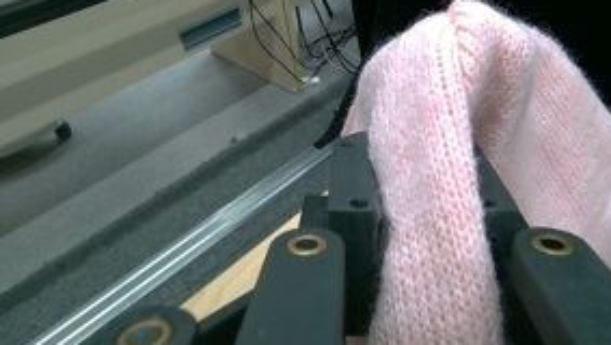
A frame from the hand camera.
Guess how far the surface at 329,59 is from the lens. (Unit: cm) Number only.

189

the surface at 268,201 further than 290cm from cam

no

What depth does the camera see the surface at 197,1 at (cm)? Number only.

135

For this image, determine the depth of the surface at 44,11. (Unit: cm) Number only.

81

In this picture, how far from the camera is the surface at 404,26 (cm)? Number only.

142

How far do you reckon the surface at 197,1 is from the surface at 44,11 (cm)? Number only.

60

